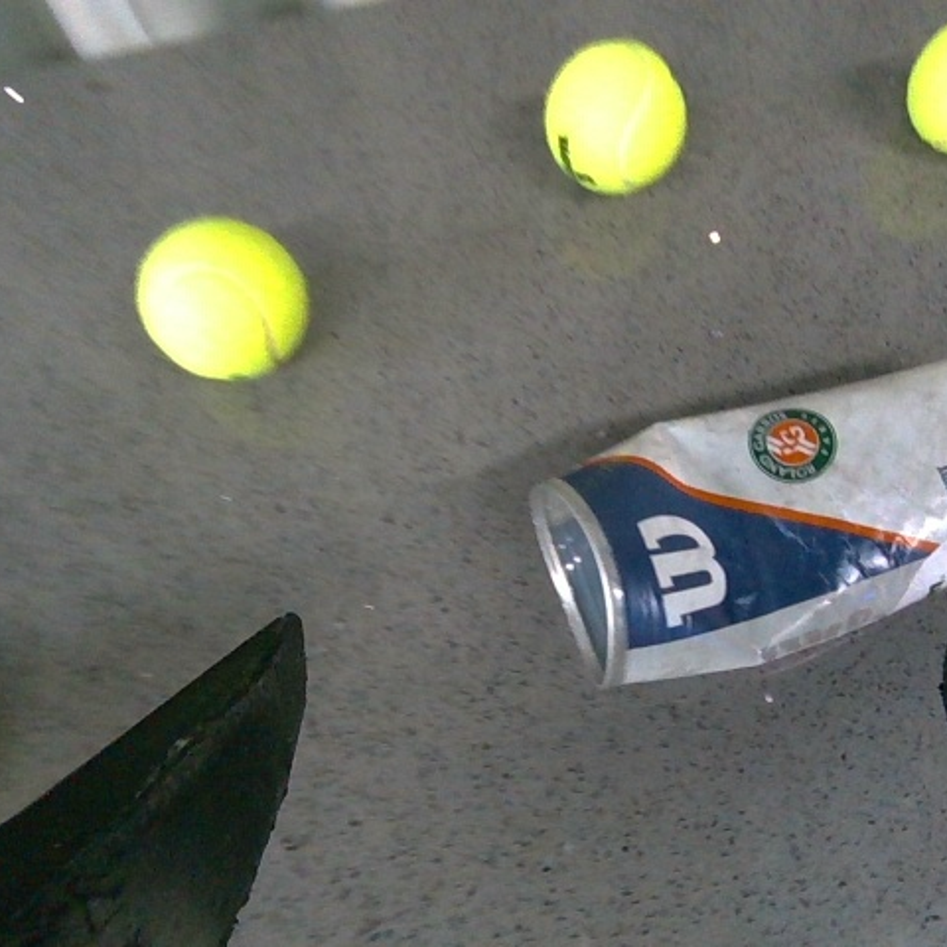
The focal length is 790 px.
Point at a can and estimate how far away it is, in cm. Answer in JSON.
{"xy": [738, 537], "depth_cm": 25.1}
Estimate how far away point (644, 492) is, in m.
0.260
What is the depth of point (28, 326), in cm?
36.9
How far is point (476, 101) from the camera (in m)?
0.436
